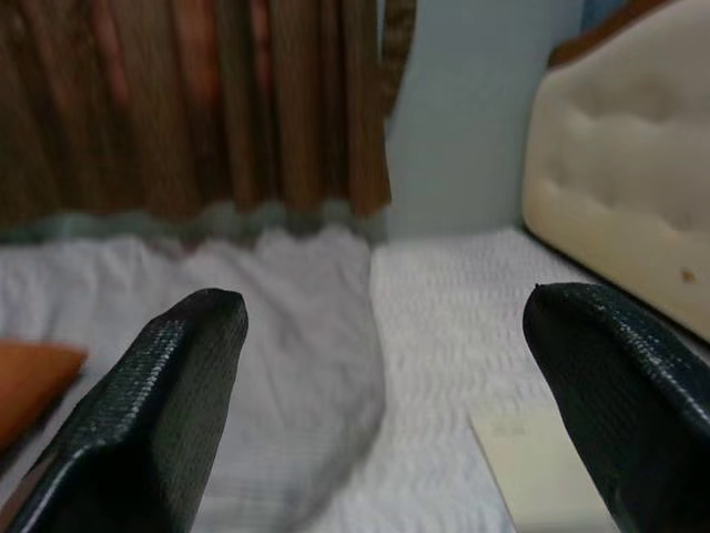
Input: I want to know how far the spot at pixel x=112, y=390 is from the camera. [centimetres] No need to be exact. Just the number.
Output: 6
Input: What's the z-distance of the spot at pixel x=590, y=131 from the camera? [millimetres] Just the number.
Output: 839
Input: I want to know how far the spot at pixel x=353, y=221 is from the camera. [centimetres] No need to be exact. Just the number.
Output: 109
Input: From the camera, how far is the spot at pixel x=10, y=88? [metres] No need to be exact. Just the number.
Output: 0.91
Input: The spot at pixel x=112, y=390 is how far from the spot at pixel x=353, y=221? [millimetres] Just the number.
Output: 1037
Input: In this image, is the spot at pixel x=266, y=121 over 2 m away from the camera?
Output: no
